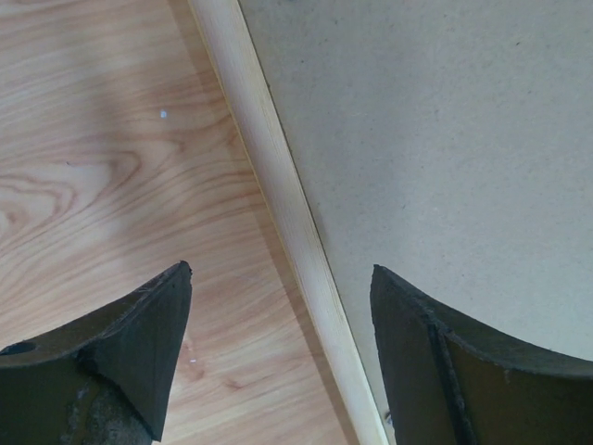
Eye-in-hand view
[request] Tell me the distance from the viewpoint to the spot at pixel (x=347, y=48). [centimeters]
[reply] Roughly 16.0 centimeters.
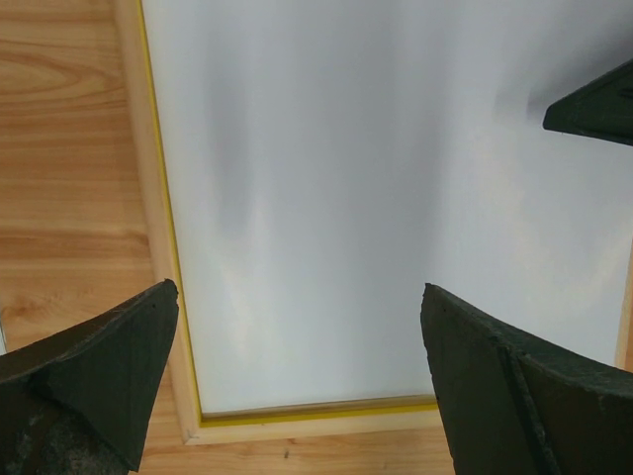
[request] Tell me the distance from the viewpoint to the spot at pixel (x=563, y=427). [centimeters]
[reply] Roughly 7.1 centimeters.
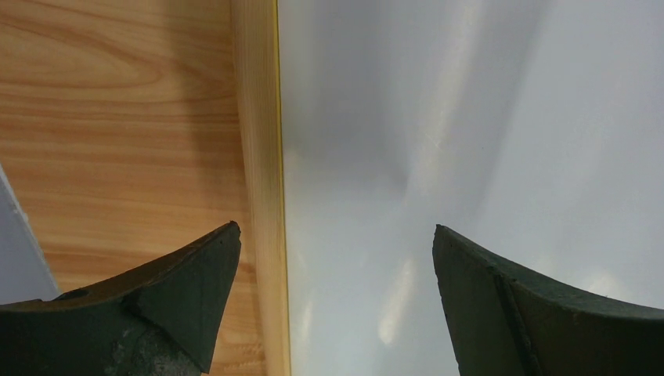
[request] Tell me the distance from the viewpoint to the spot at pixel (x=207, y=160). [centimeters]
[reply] Roughly 16.4 centimeters.
